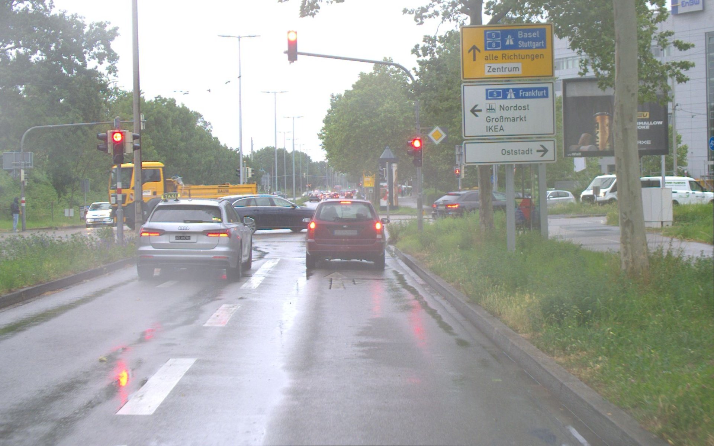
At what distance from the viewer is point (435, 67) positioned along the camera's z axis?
2684 centimetres

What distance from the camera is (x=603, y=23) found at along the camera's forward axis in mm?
26135

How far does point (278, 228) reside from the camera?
88.6 ft

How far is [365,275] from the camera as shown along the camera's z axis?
27.0 metres

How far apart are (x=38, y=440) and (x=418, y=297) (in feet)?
63.7

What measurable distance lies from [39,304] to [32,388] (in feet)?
24.8

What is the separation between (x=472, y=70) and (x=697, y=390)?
19.0m

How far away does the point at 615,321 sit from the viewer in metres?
11.6

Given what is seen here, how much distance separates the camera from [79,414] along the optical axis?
8.78 metres

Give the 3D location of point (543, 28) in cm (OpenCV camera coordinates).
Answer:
(394, -395, 2663)

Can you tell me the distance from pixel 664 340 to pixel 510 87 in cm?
1628

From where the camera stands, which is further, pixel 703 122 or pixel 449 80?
pixel 449 80

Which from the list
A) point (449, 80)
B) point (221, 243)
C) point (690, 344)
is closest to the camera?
point (690, 344)

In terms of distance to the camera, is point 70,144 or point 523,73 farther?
point 70,144

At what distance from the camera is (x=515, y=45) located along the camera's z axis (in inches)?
1051

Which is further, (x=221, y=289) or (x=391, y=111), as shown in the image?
(x=391, y=111)

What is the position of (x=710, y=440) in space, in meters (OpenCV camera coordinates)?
(1.84, 1.15, 6.61)

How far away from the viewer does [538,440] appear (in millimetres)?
26788

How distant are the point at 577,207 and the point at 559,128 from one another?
5.57ft

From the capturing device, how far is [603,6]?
86.4ft

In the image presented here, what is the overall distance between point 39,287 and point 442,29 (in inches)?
452

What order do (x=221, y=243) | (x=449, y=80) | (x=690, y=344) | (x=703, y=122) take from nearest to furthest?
(x=690, y=344) → (x=221, y=243) → (x=703, y=122) → (x=449, y=80)

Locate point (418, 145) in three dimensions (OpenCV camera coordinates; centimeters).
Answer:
(135, -154, 2700)
